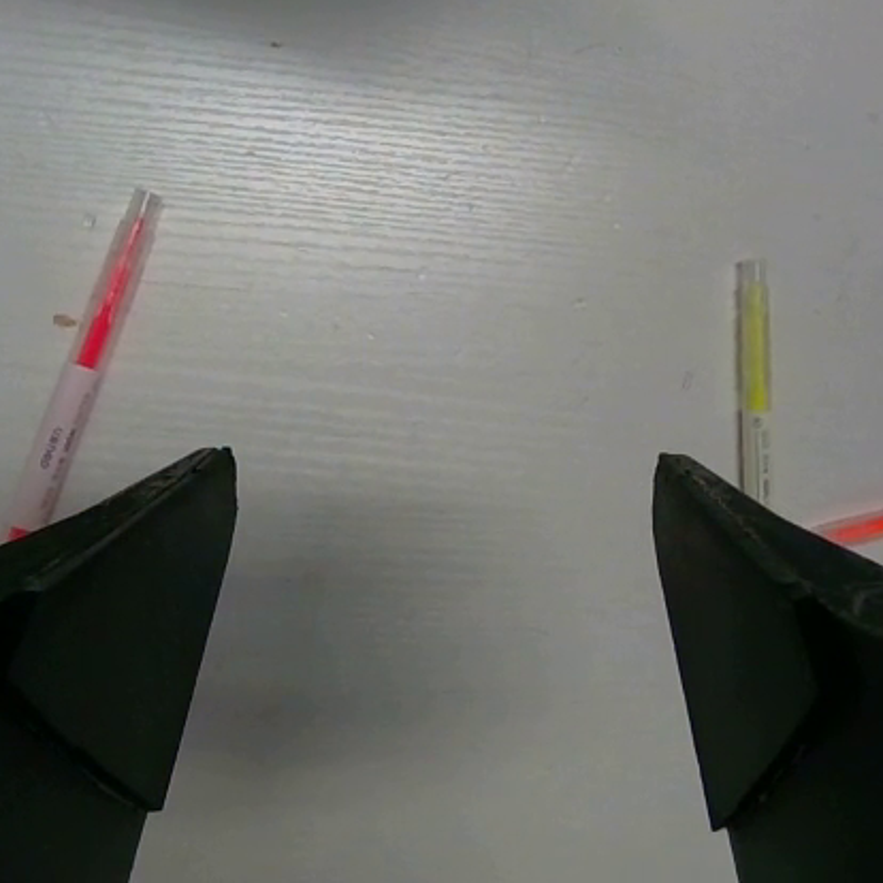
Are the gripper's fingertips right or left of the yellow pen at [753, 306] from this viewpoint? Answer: left
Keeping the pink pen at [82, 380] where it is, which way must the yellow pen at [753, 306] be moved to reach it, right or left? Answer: left
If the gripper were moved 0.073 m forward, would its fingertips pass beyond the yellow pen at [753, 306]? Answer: no
